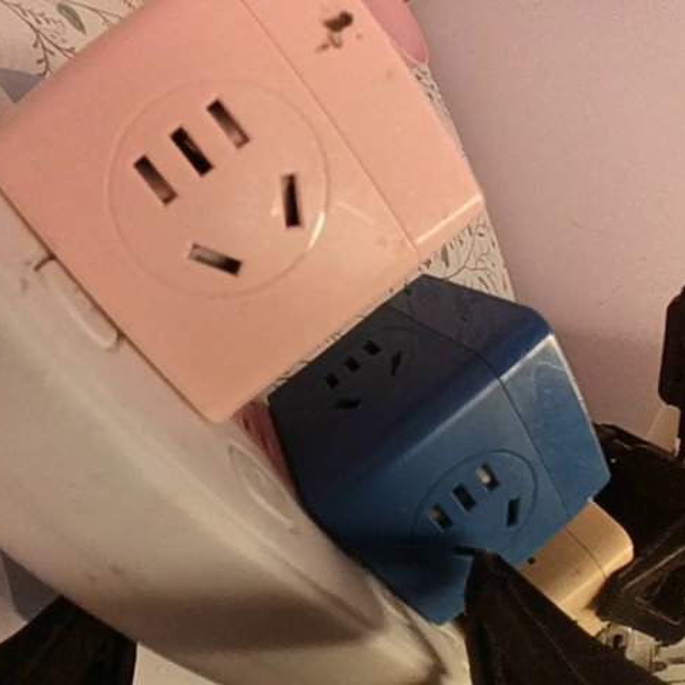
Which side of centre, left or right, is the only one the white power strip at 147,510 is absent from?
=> right
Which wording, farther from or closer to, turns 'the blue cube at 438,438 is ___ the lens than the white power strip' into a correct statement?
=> farther from
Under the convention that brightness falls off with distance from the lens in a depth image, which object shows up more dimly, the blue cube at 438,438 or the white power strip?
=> the blue cube
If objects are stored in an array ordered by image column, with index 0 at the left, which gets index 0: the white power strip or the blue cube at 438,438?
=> the white power strip
